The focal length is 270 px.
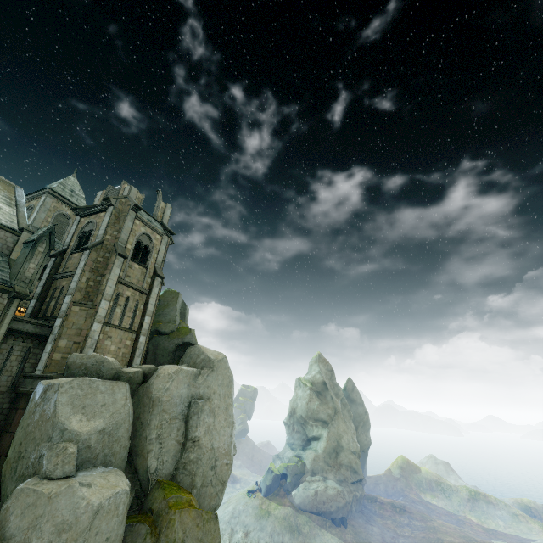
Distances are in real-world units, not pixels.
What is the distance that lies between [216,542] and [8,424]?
544 inches

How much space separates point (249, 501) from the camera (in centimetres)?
4712

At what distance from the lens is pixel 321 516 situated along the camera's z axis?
146ft

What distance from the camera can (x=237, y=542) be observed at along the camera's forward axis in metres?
41.1

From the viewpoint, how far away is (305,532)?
42062 mm

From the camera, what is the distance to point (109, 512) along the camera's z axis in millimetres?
11820

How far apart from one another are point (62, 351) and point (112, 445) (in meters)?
7.27

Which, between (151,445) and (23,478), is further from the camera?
(151,445)

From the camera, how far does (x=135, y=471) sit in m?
16.4

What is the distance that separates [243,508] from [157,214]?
164ft

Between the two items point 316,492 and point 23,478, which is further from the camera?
point 316,492

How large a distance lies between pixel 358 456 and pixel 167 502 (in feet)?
178

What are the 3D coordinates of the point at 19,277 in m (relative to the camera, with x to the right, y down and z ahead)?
(-15.94, 0.40, 17.20)

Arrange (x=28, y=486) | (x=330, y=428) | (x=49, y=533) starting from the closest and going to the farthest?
(x=49, y=533), (x=28, y=486), (x=330, y=428)

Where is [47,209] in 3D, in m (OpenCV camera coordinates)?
(-25.95, -7.11, 31.39)

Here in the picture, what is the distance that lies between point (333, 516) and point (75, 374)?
160 feet

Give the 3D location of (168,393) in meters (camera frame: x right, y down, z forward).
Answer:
(-6.88, 8.13, 18.12)

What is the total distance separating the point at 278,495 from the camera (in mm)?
48062

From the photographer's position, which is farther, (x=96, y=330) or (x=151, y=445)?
(x=96, y=330)

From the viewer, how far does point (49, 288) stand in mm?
21531

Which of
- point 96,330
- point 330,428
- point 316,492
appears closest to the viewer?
point 96,330

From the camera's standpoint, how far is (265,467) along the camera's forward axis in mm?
78312

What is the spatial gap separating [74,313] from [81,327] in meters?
1.15
